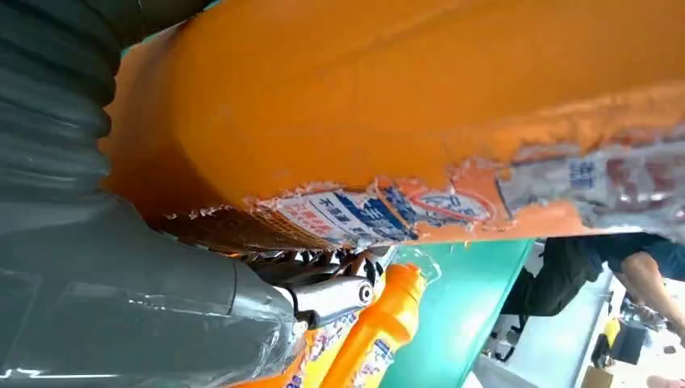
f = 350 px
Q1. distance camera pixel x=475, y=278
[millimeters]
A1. Roughly 622 mm from the viewpoint.

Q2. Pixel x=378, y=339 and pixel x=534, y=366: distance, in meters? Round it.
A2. Around 2.03 m.

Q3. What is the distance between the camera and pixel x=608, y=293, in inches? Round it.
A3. Its depth is about 75 in.

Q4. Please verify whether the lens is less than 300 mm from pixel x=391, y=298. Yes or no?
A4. no

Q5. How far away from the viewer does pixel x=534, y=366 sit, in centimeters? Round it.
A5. 191 cm from the camera.

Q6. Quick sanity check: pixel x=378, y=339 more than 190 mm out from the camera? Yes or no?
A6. yes

